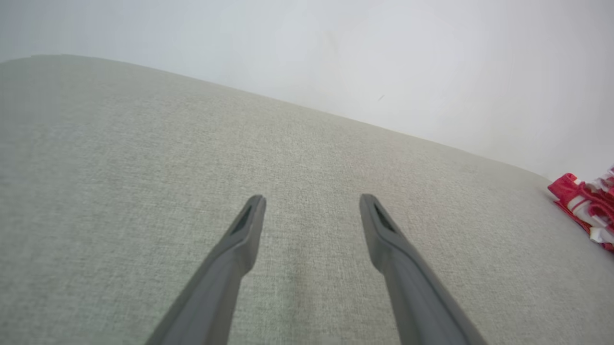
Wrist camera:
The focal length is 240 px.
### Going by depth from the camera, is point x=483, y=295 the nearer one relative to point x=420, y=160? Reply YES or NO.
YES

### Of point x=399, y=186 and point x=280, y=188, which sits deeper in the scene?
point x=399, y=186

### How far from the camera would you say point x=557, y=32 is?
507 mm

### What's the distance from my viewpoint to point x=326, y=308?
132 mm

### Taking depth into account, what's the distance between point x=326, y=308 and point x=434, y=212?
152 mm

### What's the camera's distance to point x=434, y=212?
225 mm

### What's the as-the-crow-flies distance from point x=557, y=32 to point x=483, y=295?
706 mm

